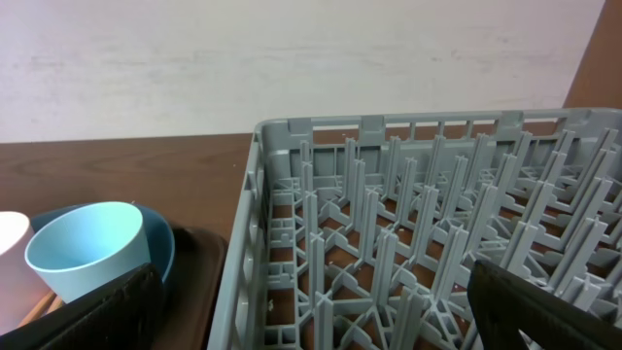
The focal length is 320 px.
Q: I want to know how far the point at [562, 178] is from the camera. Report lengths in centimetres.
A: The point at [562, 178] sits 41.8 centimetres from the camera.
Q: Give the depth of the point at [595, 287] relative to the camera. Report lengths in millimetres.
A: Looking through the camera, the point at [595, 287] is about 241 millimetres away.
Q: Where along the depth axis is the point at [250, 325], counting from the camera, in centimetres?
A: From where the picture was taken, the point at [250, 325] is about 19.9 centimetres away.
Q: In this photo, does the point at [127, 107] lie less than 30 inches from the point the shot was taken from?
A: yes
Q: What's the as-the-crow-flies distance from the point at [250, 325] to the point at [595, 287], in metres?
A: Going straight from the point at [250, 325] to the point at [595, 287] covers 0.262 metres.
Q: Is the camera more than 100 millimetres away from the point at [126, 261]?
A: yes
